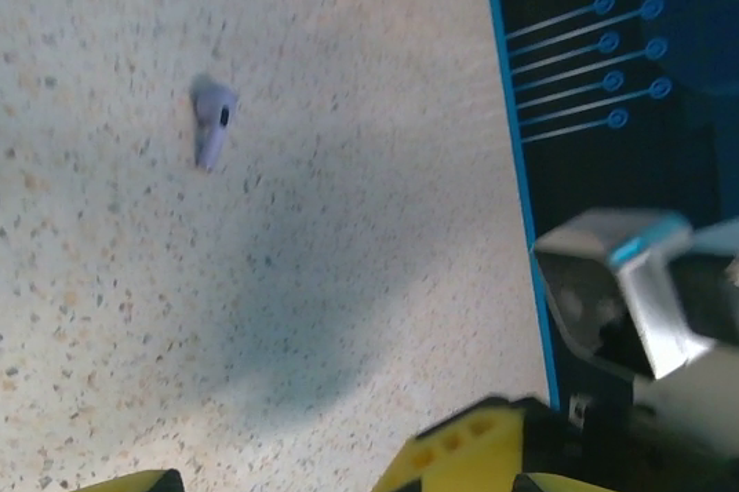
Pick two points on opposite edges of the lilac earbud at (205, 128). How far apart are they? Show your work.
Actual size ≈ 2.7 cm
Endpoints: (196, 157), (219, 86)
Size in the image = sqrt((219 - 196)^2 + (157 - 86)^2) = 75 px
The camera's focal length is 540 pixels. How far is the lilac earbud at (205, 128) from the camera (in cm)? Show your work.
Distance = focal length * actual size / size in the image = 540 * 2.7 / 75 = 19.4 cm
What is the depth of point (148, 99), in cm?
18.3
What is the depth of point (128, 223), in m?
0.174
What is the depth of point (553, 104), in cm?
56.5
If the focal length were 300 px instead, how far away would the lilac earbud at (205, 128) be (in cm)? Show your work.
Distance = focal length * actual size / size in the image = 300 * 2.7 / 75 = 10.8 cm
